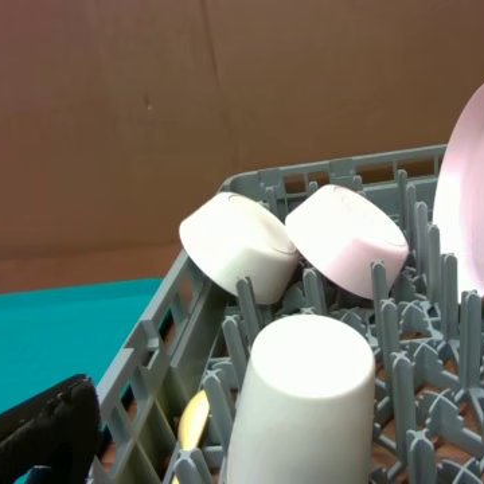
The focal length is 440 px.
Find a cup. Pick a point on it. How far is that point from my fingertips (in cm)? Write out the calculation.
Where the fingertips would meet: at (304, 400), depth ≈ 9.5 cm
Cup: at (301, 430), depth ≈ 18.2 cm
Ahead = object depth - fingertip depth = 18.2 - 9.5 = 8.7 cm
Right of the fingertips ≈ -0.1 cm
Down from the fingertips ≈ 4.5 cm
Distance = √(ahead² + right² + down²) = √(8.7² + (-0.1)² + 4.5²) = 9.8 cm
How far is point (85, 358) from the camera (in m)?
0.430
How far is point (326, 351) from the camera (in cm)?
20.2
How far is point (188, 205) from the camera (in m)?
0.635
